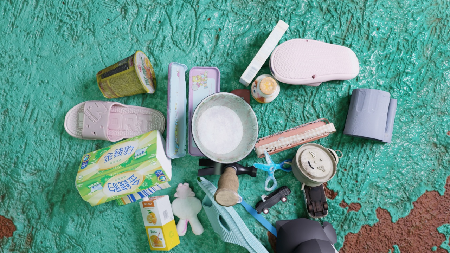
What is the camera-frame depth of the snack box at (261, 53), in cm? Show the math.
Opposite edges: (284, 22), (242, 84)
True size across the view ≈ 16.7 cm
Apparent size = √((284 − 242)² + (84 − 22)²) = 75 px
Focal length ≈ 320 px
Distance = focal length × true size / apparent size = 320 × 16.7 / 75 = 71.3 cm
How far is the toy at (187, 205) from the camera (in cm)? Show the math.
Opposite edges: (180, 182), (184, 235)
True size across the view ≈ 12.4 cm
Apparent size = √((184 − 180)² + (235 − 182)²) = 53 px
Distance = focal length × true size / apparent size = 320 × 12.4 / 53 = 74.9 cm
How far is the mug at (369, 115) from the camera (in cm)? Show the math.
Opposite edges: (376, 89), (366, 138)
True size across the view ≈ 11.2 cm
Apparent size = √((376 − 366)² + (138 − 89)²) = 50 px
Distance = focal length × true size / apparent size = 320 × 11.2 / 50 = 71.7 cm
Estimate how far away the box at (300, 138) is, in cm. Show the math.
Opposite edges: (254, 150), (333, 123)
True size across the view ≈ 18.7 cm
Apparent size = √((333 − 254)² + (150 − 123)²) = 83 px
Distance = focal length × true size / apparent size = 320 × 18.7 / 83 = 72.1 cm
